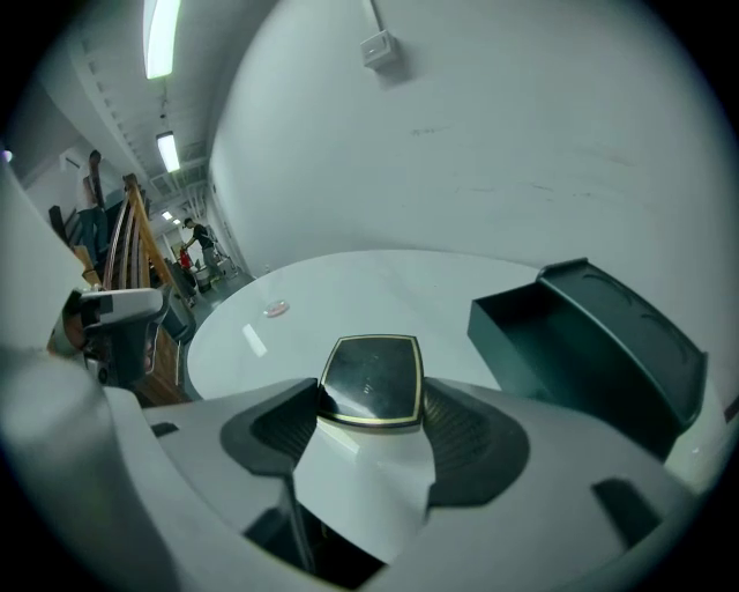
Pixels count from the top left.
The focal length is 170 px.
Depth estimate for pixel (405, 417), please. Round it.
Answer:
I'd estimate 0.08 m.
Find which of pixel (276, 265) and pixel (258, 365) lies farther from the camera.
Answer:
Pixel (276, 265), it's more distant.
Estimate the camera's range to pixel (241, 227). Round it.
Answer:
Close to 1.82 m.
